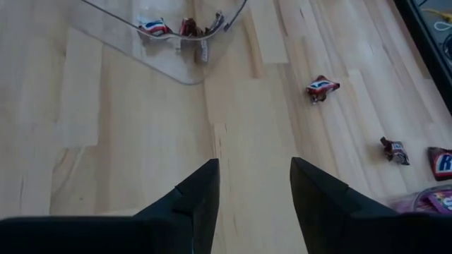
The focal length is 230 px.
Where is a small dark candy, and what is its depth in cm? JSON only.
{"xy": [440, 154], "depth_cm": 32.0}
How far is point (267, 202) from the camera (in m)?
0.28
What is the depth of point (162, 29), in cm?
31.5
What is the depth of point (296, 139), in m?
0.31
